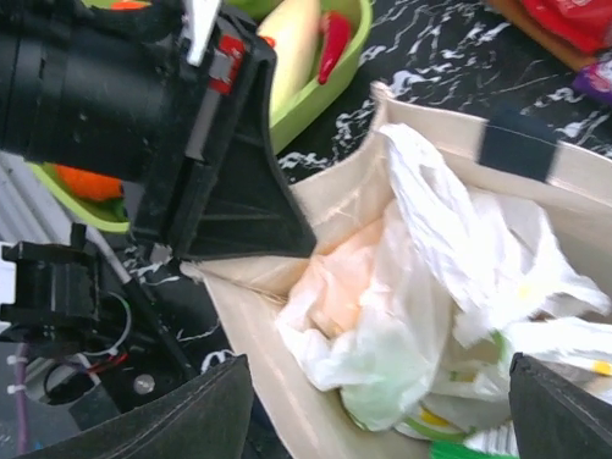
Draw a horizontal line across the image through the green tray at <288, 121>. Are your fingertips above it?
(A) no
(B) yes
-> A
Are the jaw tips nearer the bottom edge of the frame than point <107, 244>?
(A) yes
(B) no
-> A
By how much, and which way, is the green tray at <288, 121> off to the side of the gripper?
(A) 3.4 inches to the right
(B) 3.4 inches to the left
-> B
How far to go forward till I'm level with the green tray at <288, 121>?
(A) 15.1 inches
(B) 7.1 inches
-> A
